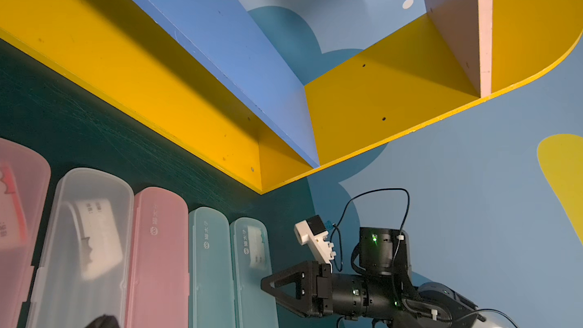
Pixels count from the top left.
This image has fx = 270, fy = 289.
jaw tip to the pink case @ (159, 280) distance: 25.3 cm
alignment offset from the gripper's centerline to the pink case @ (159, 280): 10.9 cm left, then 16.2 cm down
